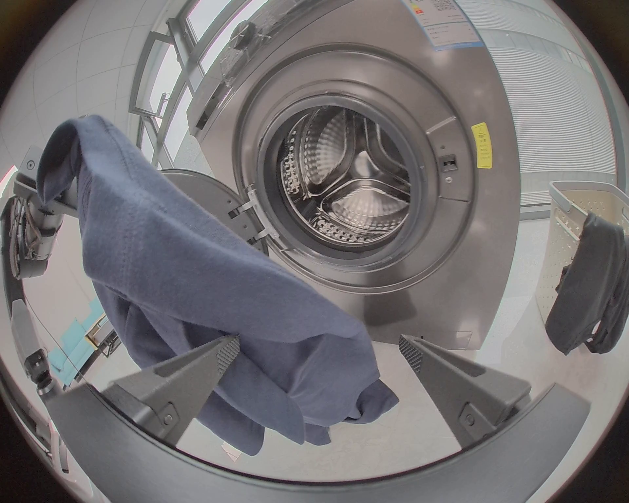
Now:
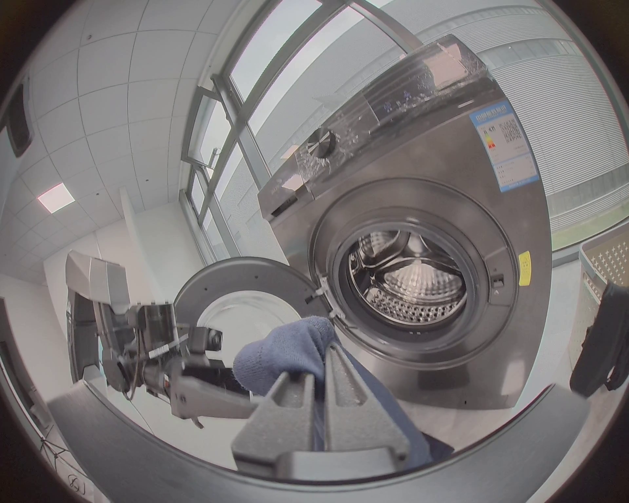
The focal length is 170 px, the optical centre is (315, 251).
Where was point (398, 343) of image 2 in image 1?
[340, 262]
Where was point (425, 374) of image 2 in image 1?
[374, 301]
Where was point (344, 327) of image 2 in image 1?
[280, 250]
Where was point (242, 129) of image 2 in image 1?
[193, 69]
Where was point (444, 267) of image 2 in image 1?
[395, 192]
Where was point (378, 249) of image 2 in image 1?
[323, 173]
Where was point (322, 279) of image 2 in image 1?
[250, 192]
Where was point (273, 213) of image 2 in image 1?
[198, 125]
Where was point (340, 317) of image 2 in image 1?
[273, 238]
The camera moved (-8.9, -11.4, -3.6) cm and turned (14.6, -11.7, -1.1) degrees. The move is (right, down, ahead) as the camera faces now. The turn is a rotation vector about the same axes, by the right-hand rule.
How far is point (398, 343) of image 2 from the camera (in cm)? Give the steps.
Match in image 1: (340, 262)
Lens distortion: too large to triangulate
Depth ~ 36.6 cm
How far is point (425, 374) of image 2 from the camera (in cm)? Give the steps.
Match in image 1: (374, 301)
Lens distortion: too large to triangulate
Depth ~ 33.1 cm
